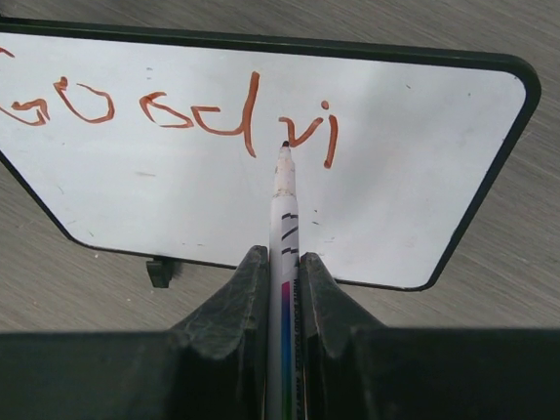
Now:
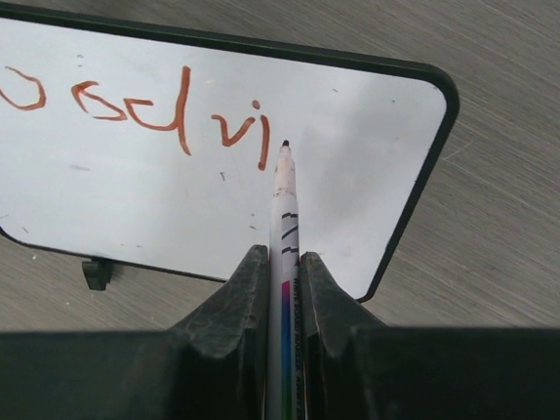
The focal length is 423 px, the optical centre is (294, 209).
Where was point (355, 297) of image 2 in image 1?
[413, 288]
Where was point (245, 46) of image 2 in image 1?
[317, 50]
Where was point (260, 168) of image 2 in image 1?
[326, 166]
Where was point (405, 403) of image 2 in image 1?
on the gripper
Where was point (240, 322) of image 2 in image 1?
on the gripper
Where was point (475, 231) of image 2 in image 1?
[536, 224]
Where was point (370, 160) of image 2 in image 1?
[439, 159]
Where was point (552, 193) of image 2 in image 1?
out of view
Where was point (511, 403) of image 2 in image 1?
on the gripper
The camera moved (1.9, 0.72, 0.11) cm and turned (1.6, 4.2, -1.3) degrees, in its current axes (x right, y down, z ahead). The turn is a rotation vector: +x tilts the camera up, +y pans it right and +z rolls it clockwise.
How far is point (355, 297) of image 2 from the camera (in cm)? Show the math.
Same point in image 1: (413, 288)
Lens distortion: small
Without the rotation = (413, 288) rotated by (-1.6, -4.2, 1.3) degrees = (379, 301)
Parallax in x = 379 - 355 = 24 px
Pixels from centre = 379 - 294 = 85 px
Depth = (focal length * move right - pixels from centre * move ahead) / parallax = (423 * 1.9 - 85 * 0.11) / 24 = (803.7 - 9.35) / 24 = 794.35 / 24 = 33.1 cm
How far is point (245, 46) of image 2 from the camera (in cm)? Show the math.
Same point in image 1: (317, 50)
Lens distortion: small
Without the rotation = (317, 50) rotated by (-1.6, -4.2, 1.3) degrees = (289, 64)
Parallax in x = 289 - 245 = 44 px
Pixels from centre = 289 - 294 = -5 px
Depth = (focal length * move right - pixels from centre * move ahead) / parallax = (423 * 1.9 - (-5) * 0.11) / 44 = (803.7 - (-0.55)) / 44 = 804.25 / 44 = 18.3 cm
